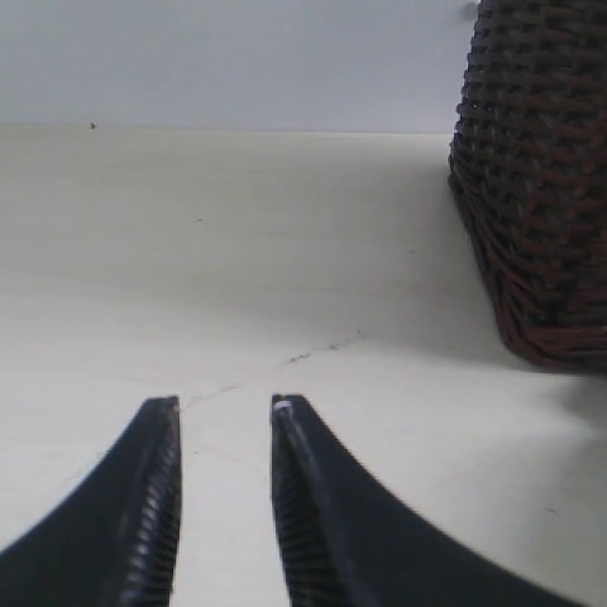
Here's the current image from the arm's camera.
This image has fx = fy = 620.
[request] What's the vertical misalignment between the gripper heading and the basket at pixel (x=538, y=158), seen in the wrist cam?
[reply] 0.4 inches up
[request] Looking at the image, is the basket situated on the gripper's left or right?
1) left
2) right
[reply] 2
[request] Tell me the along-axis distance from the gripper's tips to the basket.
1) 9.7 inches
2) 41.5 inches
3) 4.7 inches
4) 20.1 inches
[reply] 1
